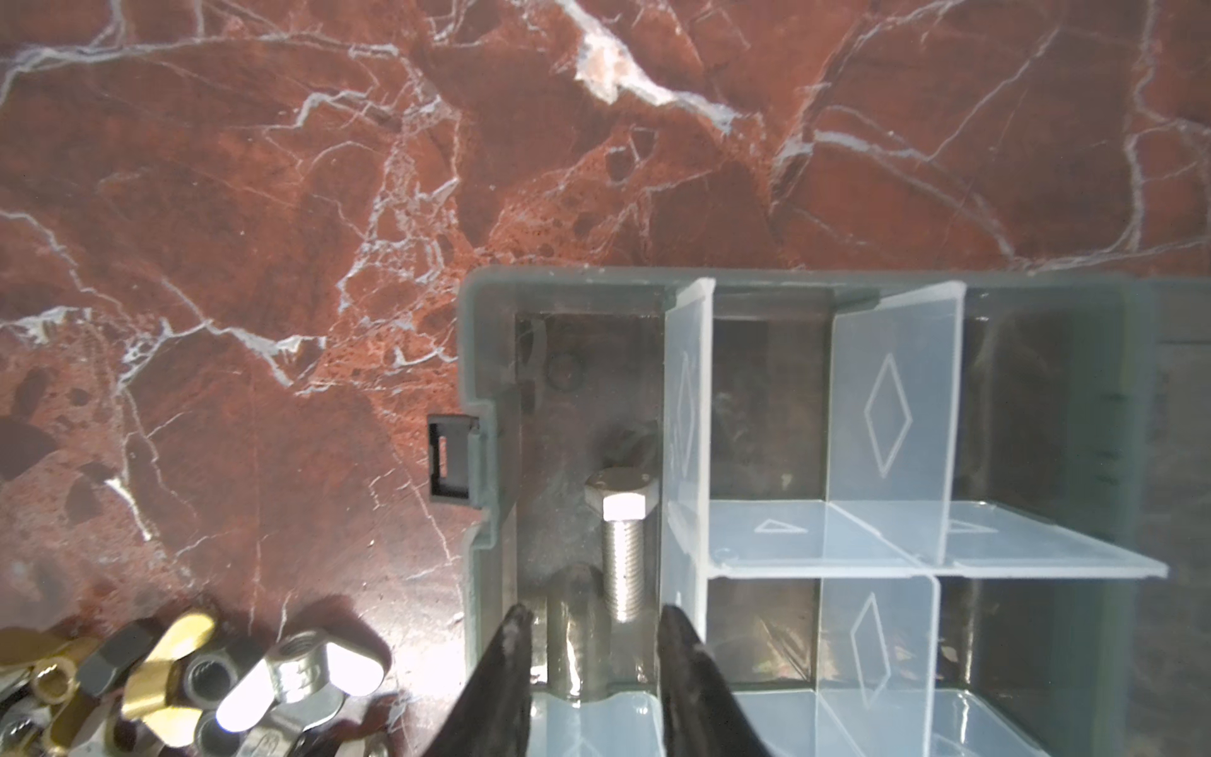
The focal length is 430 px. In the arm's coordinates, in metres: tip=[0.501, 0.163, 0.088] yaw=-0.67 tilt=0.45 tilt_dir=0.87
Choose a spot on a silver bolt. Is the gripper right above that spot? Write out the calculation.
Silver bolt: at (620, 490)
Going straight down, the gripper lands at: (593, 515)
Gap right in the image ≈ 0.009 m
Gap up in the image ≈ 0.015 m
Image right, in the arm's axes = (cos(yaw), sin(yaw)) = (cos(-0.67), sin(-0.67)) = (0.784, -0.621)
Image up, in the arm's axes = (-sin(yaw), cos(yaw)) = (0.621, 0.784)
Move = gap right × image right + gap up × image up = 0.009 × (0.784, -0.621) + 0.015 × (0.621, 0.784) = (0.016, 0.006) m
Goal = tip + move = (0.501, 0.163) + (0.016, 0.006) = (0.517, 0.169) m
Length of the move = √(0.016² + 0.006²) = 0.017 m
Lined up (within 0.02 m)? 0.017 < 0.02, so yes
